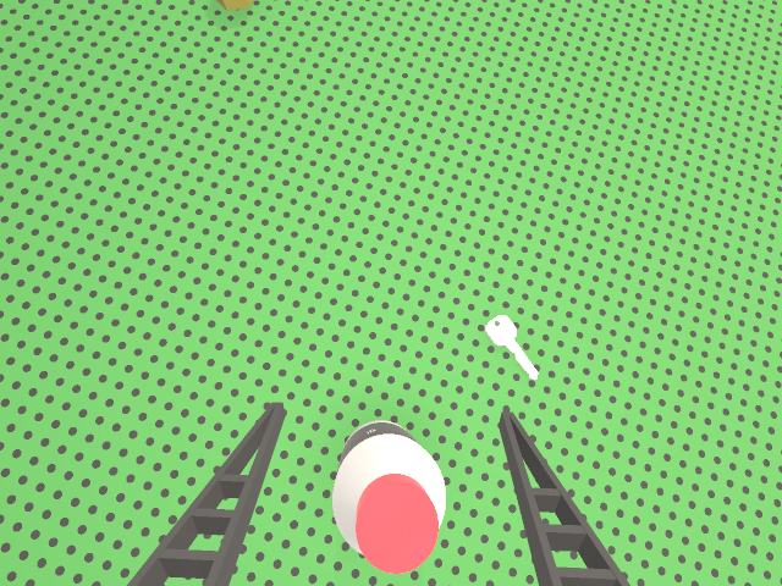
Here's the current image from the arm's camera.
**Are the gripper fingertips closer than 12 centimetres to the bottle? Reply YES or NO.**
YES.

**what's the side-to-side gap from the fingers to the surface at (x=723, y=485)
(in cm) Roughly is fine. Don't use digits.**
Twenty-three centimetres to the right.

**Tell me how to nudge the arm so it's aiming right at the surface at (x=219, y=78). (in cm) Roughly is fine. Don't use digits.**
Fourteen centimetres to the left, then eight centimetres up.

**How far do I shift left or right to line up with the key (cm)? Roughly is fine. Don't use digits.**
Eight centimetres to the right.

